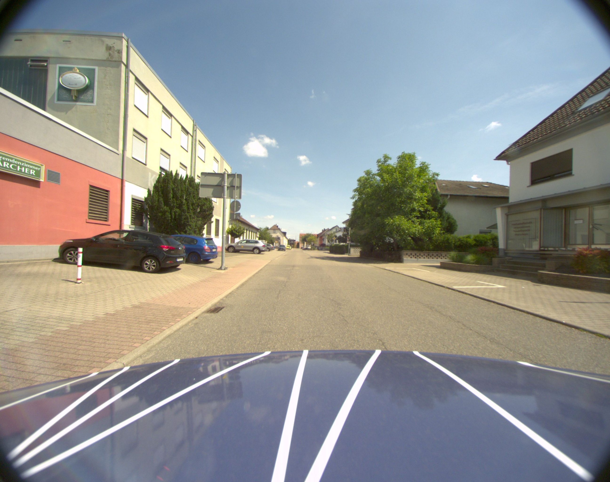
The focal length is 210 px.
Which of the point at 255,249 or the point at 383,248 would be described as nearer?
the point at 383,248

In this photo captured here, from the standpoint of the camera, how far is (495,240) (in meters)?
17.9

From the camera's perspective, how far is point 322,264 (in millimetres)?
15454

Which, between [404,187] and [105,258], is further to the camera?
[404,187]

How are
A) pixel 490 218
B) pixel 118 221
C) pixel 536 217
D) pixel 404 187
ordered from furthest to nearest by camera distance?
pixel 490 218 > pixel 404 187 > pixel 536 217 > pixel 118 221

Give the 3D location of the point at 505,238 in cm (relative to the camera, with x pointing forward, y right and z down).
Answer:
(1346, 1253, -28)

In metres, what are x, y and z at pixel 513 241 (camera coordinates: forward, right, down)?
(13.07, 12.63, -0.11)

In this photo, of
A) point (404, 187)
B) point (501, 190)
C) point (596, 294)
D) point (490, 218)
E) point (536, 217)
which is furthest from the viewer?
point (501, 190)

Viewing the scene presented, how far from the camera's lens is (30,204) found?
24.2 ft

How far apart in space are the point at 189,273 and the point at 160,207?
525cm

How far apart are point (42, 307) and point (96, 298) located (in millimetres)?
895

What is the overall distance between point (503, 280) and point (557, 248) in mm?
5623

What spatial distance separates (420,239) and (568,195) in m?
9.06

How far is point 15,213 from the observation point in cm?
699

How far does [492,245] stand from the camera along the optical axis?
58.3 ft

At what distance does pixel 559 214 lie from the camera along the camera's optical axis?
37.0 feet

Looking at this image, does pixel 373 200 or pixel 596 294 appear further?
pixel 373 200

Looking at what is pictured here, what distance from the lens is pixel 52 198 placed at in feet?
26.3

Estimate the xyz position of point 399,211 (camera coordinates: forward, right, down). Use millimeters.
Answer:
(18692, 8180, -2751)

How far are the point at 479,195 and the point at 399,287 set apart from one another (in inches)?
721

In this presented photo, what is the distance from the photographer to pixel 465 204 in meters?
20.7

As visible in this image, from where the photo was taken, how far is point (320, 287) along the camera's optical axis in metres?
8.00

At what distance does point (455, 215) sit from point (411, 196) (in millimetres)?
5168
